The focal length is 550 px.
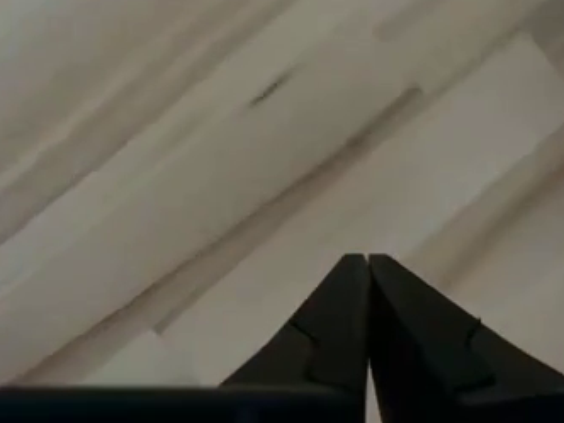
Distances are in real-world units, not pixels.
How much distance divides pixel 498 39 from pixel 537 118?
0.037 meters

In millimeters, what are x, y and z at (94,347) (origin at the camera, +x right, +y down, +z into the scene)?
(-79, 58, 242)

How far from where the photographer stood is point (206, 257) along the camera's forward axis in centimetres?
23.7

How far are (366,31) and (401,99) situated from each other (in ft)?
0.105

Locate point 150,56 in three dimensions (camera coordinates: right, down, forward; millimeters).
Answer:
(-55, -65, 231)

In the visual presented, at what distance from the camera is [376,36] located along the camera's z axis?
0.226 meters

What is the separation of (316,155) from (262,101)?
1.27 inches

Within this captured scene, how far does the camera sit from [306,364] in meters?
0.064

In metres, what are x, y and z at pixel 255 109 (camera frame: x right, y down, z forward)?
(-0.011, -0.043, 0.231)

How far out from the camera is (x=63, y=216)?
23.8cm

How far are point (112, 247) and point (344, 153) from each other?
10.5cm

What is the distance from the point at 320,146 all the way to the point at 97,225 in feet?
0.326

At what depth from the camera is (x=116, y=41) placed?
0.232 metres

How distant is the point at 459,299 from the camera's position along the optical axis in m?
0.233

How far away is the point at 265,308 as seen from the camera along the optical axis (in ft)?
0.778

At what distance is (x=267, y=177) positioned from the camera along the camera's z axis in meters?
0.233

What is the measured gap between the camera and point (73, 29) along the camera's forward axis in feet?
0.762

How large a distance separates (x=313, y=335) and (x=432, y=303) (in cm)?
2.1
